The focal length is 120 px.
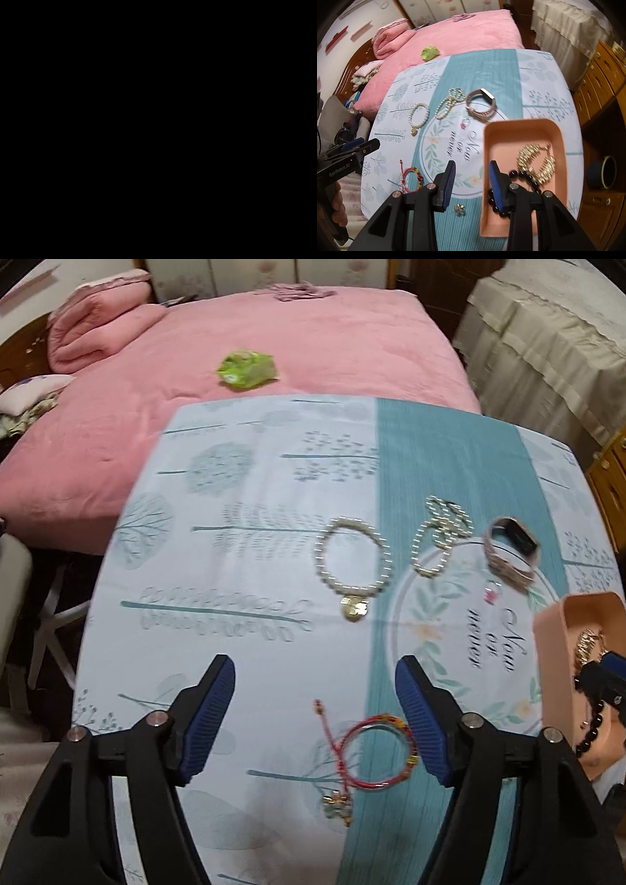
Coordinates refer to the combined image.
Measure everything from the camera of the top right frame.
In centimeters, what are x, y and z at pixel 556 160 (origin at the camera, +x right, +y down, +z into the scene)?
(14.7, 4.8, 16.3)

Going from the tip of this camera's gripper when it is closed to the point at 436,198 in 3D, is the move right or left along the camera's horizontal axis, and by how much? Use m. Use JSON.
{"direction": "left", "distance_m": 0.024}

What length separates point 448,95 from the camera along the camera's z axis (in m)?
0.29

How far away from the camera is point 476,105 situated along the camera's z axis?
0.844 feet

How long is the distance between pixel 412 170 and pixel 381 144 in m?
0.18

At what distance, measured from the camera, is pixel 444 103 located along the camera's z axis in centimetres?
28.4

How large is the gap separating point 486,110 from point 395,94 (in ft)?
1.25

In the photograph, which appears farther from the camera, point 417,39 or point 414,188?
point 417,39

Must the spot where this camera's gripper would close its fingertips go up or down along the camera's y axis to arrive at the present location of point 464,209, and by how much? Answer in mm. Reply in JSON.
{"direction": "down", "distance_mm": 104}

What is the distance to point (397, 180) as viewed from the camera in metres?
0.24

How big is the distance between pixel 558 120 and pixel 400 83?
0.56 meters

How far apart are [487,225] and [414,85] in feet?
1.47

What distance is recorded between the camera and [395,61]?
88.1 centimetres

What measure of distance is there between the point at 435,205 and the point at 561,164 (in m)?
0.18

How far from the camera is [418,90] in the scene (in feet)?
1.11

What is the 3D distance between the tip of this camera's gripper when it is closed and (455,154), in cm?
10.5

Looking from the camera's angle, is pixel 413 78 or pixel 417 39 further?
pixel 417 39

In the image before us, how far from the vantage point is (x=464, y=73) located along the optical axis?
1.014 ft

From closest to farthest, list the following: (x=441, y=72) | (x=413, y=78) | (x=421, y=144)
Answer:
(x=421, y=144), (x=441, y=72), (x=413, y=78)

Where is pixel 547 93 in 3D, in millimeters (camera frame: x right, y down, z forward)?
(176, -95, 225)

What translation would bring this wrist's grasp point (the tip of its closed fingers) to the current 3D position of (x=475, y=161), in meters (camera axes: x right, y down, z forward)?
(0.006, 0.016, 0.084)

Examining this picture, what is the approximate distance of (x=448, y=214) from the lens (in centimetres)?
18.6

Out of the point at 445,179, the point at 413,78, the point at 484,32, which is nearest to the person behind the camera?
the point at 445,179

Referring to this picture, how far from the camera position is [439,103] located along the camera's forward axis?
0.29 metres

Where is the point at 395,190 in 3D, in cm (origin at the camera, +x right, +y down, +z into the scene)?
(-19.7, 14.7, 23.2)

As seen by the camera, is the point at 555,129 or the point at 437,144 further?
the point at 437,144

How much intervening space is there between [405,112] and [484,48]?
54.1 centimetres
